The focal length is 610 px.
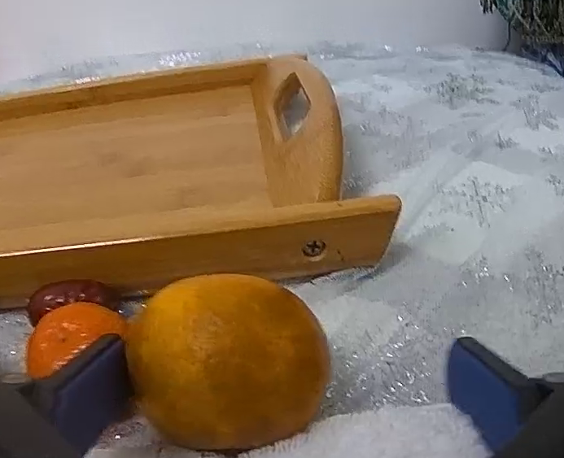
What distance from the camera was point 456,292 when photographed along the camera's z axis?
20.1 cm

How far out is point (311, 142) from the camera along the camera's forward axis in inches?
9.88

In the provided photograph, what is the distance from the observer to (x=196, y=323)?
13.5 cm

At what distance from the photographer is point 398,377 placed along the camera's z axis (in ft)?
0.558

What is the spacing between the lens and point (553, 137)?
0.325m

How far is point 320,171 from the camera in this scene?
225mm

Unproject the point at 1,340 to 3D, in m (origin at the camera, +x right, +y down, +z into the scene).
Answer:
(-0.100, 0.040, 0.197)

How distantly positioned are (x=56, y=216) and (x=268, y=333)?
0.159 metres

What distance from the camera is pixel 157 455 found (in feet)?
0.477

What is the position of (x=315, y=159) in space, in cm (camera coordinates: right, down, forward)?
(1.3, -2.7, 23.5)

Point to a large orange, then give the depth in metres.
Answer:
[230,359], 0.131 metres

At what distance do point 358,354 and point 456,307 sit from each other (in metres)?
0.040

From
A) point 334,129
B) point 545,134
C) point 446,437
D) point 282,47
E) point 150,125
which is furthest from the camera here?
point 282,47

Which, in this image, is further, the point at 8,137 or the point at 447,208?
the point at 8,137

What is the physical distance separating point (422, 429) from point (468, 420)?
1.1cm

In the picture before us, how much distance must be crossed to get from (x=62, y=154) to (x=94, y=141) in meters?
0.022

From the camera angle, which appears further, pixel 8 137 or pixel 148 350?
pixel 8 137

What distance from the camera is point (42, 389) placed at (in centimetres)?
9.8
